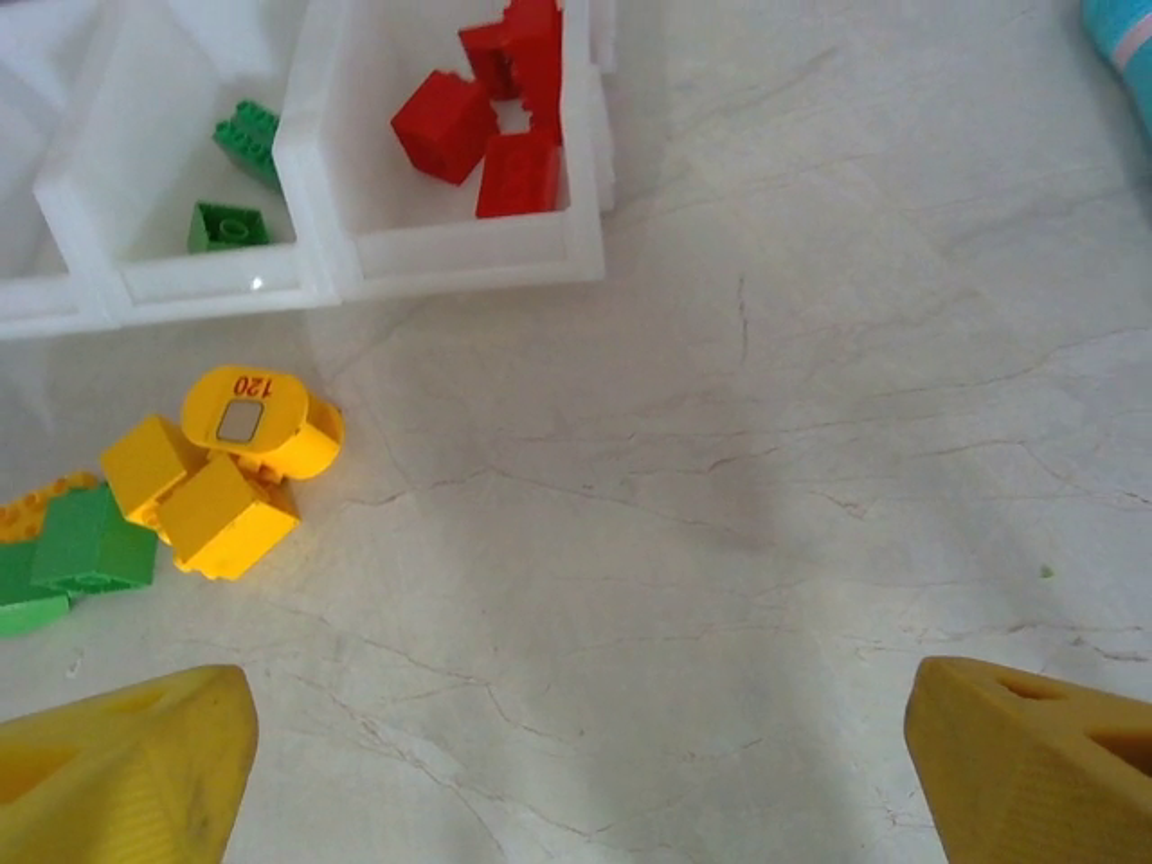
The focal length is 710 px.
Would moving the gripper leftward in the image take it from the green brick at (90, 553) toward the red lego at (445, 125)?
no
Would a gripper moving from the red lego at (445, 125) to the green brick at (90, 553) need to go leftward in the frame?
yes
